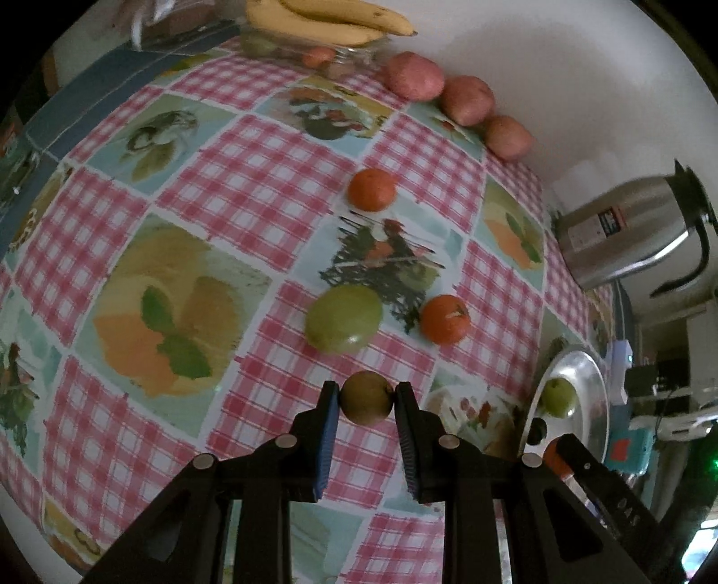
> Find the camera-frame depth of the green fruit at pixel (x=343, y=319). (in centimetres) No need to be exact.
15
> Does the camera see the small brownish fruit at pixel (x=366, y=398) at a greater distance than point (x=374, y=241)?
No
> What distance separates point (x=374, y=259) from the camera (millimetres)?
201
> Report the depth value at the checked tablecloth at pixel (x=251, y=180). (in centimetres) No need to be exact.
18
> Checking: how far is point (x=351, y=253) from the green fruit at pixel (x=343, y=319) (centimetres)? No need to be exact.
7
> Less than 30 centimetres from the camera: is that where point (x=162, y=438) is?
Yes
